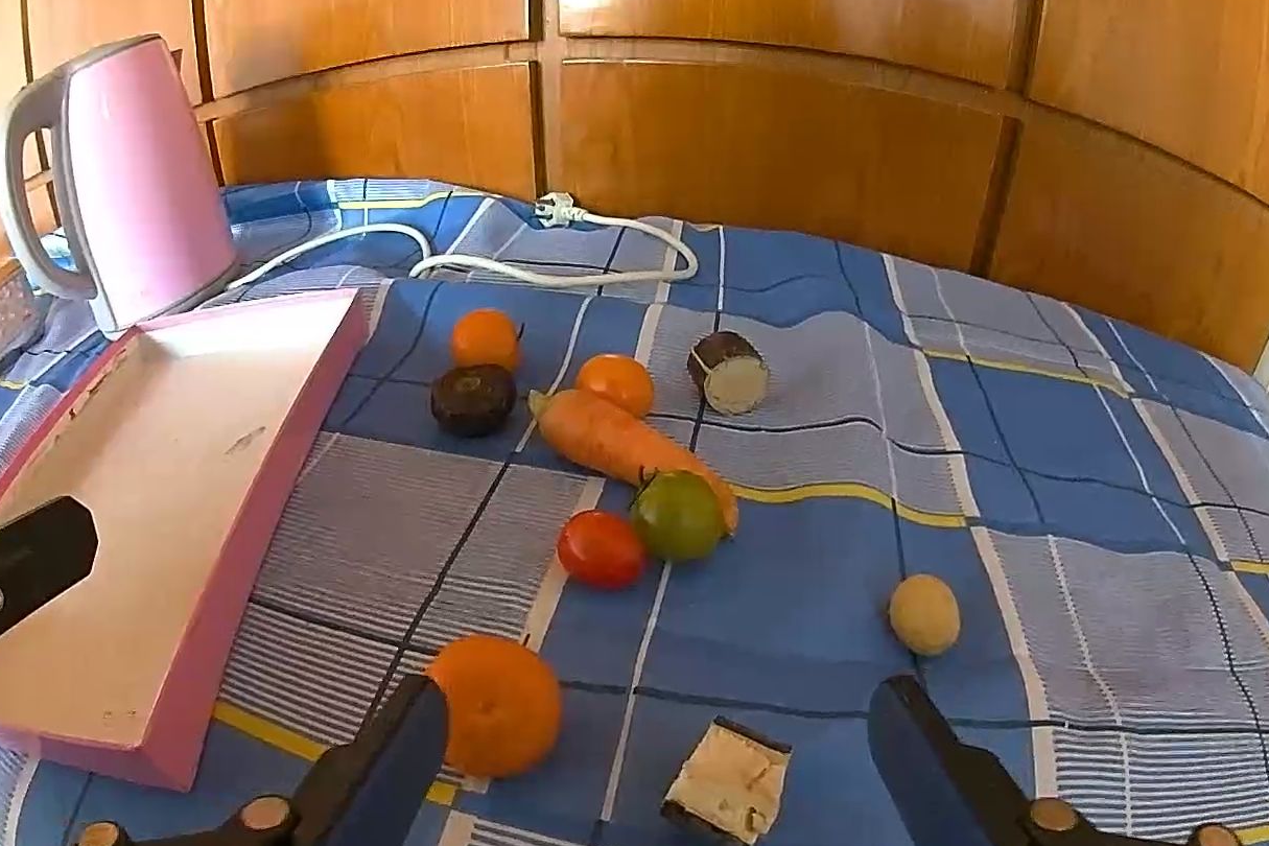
Would you mind estimating how wide the red tomato is? about 31 millimetres
How far off is the blue checked cloth at x=1183, y=642 from the pink kettle at x=139, y=205? about 683 millimetres
How far does the pink kettle lie from the point of view of this shot? about 321 millimetres
Need depth of the orange at x=499, y=685 from the camera. about 160 millimetres
